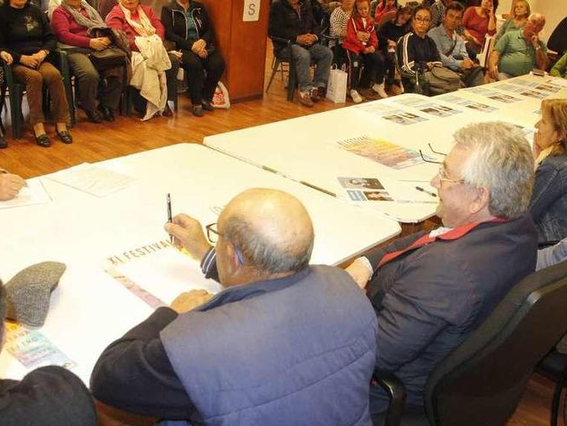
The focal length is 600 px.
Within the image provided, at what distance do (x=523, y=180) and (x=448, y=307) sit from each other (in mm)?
472

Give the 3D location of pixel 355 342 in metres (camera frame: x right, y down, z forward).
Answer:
(0.15, 0.27, 1.28)

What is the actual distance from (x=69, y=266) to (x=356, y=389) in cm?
99

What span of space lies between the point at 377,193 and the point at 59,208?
1.32 metres

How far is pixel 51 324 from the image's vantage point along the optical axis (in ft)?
5.14

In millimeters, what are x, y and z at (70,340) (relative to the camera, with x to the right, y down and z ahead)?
(-536, 320, 1518)

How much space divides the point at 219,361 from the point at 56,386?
0.31 m

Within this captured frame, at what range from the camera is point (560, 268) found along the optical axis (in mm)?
1584

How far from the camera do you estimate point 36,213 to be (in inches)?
83.4

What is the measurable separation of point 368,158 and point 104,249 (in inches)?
62.2

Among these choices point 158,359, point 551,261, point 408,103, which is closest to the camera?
point 158,359

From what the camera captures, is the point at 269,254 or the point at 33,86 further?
the point at 33,86

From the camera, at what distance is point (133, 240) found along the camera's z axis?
202cm

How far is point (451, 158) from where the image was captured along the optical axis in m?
1.88

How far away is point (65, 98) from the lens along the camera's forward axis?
4.97 m

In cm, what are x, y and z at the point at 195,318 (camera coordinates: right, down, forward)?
(-18, 21, 120)

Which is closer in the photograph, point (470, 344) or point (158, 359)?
point (158, 359)

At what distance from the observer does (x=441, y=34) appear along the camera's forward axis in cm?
674

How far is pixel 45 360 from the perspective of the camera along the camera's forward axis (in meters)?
1.44

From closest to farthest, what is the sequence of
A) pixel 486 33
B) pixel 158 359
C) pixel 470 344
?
pixel 158 359 → pixel 470 344 → pixel 486 33

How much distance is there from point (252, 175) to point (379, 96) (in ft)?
17.0

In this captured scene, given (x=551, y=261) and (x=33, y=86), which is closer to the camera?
(x=551, y=261)

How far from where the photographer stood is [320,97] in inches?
280
